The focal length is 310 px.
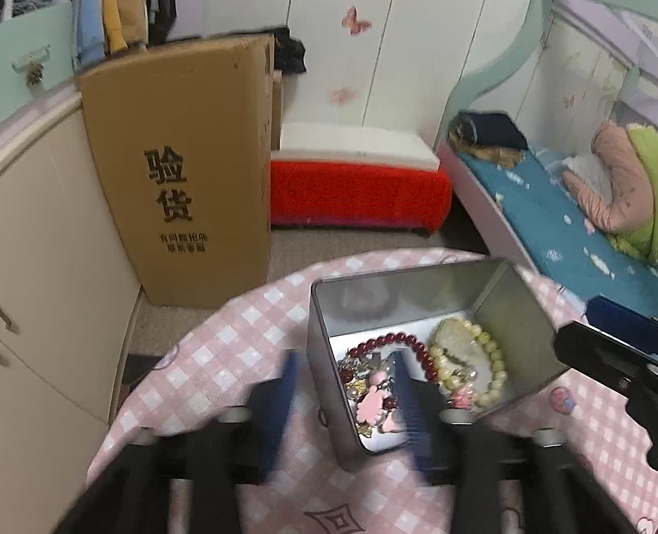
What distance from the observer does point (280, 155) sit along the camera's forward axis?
3.588ft

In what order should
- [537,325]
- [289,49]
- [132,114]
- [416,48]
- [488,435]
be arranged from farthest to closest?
[416,48] > [289,49] > [132,114] > [537,325] > [488,435]

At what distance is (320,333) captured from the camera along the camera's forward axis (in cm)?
15.1

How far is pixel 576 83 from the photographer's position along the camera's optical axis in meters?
1.065

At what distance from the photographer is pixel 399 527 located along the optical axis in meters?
0.129

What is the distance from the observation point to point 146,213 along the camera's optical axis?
74.6cm

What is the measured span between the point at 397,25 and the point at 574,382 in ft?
4.519

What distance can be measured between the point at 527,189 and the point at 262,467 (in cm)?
136.3

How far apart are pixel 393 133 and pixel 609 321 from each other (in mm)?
1388

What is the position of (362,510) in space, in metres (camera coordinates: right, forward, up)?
(0.017, 0.137, -0.140)

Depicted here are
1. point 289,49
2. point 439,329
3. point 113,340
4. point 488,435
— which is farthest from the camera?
point 289,49

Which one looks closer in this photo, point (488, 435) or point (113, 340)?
point (488, 435)

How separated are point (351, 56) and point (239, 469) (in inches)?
55.56

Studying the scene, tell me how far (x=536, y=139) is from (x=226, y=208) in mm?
1663

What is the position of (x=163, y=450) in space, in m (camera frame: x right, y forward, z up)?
(-0.046, 0.065, -0.049)

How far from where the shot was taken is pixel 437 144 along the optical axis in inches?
55.48

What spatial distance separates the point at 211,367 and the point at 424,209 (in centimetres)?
125.0

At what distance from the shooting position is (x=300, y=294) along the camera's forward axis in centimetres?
24.3

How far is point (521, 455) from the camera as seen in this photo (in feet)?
0.191

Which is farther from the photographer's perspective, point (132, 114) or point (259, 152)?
point (259, 152)

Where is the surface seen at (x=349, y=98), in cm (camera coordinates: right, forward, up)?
(8.2, 125.0, 76.2)

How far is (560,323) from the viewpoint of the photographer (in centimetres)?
24.5
